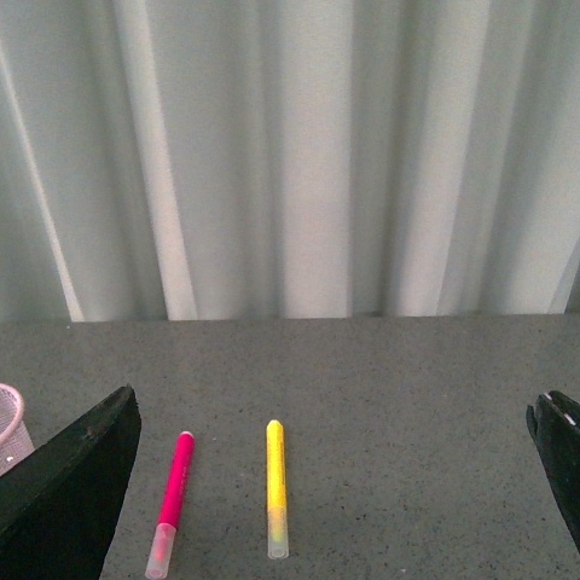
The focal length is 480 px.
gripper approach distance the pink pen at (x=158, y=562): 12.3 centimeters.
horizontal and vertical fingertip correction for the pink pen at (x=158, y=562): 10.1 centimeters to the left, 26.5 centimeters down.
